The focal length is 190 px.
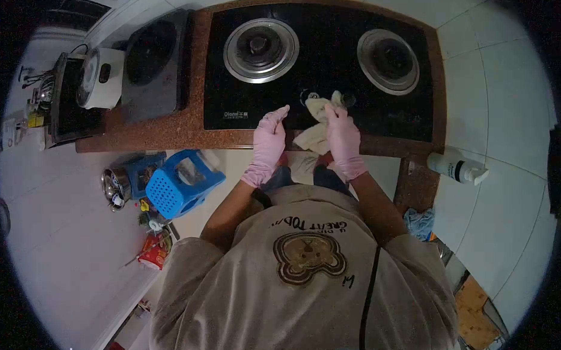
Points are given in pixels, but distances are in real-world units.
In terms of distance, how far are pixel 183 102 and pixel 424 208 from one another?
94.3cm

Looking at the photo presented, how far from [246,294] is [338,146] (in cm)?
38.8

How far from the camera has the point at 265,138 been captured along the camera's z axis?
424 mm

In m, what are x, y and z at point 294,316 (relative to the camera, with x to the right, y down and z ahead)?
(0.014, 0.146, 0.148)

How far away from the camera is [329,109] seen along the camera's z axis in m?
0.45

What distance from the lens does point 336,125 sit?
446 mm

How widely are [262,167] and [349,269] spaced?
0.29 meters

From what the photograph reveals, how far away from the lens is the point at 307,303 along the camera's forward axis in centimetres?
16.1

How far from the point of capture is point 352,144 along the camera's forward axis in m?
0.44

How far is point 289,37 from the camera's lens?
1.364 ft

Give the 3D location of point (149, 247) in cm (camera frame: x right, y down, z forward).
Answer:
(-129.1, 71.9, 138.3)

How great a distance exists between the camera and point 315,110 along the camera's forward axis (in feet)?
1.55

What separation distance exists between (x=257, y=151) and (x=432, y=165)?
0.61 meters

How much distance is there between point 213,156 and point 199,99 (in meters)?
0.94

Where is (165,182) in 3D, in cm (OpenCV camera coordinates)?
(-70.0, 4.9, 97.2)

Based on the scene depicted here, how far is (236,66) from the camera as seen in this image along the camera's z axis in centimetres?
46.4

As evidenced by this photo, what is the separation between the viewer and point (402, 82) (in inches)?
16.20
